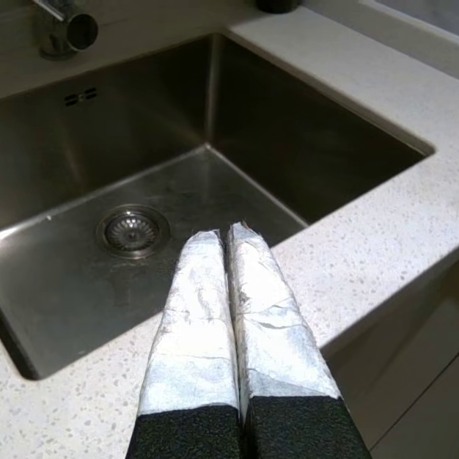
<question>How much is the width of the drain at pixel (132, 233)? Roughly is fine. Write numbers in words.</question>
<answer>eleven centimetres</answer>
